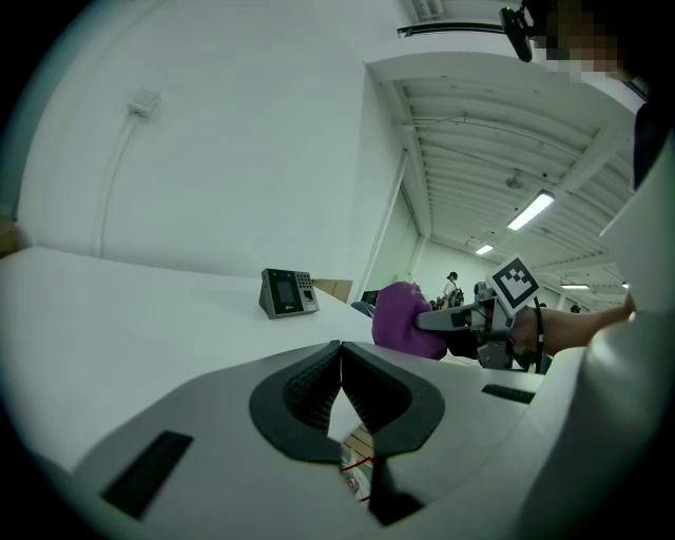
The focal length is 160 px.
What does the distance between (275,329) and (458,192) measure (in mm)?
3355

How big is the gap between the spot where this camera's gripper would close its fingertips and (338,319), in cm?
41.1

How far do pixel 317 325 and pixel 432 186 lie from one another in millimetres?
3215

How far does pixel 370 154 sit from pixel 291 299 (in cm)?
137.8

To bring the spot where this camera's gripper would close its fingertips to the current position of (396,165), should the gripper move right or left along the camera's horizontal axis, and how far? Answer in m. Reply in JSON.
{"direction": "right", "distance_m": 0.686}

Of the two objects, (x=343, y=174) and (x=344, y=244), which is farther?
(x=344, y=244)

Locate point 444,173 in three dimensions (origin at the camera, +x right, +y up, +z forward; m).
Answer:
(1.689, 1.488, 2.040)

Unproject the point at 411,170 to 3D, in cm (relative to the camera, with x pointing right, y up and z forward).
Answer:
(108.7, 143.0, 202.1)

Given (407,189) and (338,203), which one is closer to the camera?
(338,203)

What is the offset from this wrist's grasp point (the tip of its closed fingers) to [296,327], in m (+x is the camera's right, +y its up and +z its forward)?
(-0.111, -0.098, 0.265)

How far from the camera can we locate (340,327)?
17.67 inches

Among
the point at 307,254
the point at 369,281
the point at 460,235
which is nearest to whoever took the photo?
the point at 307,254

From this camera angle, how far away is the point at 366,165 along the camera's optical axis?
1.204 metres

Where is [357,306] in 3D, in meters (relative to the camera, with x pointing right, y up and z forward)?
(0.188, -0.401, 1.568)

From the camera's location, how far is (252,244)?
68.9 centimetres

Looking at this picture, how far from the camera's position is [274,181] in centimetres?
67.1

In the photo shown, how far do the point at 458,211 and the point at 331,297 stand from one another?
3.643m

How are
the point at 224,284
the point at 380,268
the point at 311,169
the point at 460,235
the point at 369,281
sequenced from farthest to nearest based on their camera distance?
1. the point at 460,235
2. the point at 380,268
3. the point at 369,281
4. the point at 311,169
5. the point at 224,284

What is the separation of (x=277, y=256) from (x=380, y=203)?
4.223ft

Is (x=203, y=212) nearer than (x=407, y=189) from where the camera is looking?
Yes

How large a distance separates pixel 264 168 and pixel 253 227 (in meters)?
0.273

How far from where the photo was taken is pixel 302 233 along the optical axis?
92.0 centimetres

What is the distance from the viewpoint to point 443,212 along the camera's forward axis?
3.206 meters

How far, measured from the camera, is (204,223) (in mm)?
491

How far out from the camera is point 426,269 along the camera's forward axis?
4.345m

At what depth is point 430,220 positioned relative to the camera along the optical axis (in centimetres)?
392.8

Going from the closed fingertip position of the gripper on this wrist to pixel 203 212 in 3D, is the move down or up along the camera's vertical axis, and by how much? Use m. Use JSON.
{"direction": "up", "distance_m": 0.259}
